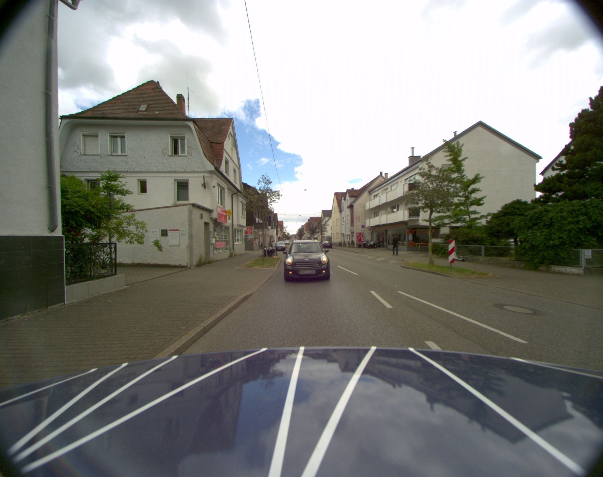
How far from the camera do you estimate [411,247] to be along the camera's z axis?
24.5 m

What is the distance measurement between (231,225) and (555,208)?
19608 millimetres

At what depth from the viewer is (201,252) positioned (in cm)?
1246

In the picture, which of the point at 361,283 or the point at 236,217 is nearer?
the point at 361,283

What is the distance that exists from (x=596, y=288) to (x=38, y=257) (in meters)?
14.6

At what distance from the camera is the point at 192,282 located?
8352 millimetres

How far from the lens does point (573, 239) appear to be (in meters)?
8.08

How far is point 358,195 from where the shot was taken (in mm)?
38122

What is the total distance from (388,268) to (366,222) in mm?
23420

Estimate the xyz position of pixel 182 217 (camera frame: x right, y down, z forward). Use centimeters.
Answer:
(-640, -123, 1127)

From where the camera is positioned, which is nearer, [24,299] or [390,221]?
[24,299]

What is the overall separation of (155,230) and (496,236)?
58.5ft

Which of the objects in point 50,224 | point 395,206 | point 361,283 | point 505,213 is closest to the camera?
point 50,224

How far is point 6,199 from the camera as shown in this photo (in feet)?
12.8

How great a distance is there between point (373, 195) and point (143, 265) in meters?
31.8

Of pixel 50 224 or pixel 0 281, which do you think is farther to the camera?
pixel 50 224

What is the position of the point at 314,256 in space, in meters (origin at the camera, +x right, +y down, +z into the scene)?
(0.51, 0.64, 8.82)

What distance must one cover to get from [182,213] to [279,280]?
280 inches

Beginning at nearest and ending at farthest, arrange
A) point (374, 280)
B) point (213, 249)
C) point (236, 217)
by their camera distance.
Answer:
point (374, 280), point (213, 249), point (236, 217)

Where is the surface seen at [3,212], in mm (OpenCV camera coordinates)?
(-5458, -509, 3863)

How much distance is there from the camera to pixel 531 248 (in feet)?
30.3

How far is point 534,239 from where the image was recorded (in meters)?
9.13

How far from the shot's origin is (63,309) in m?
4.83
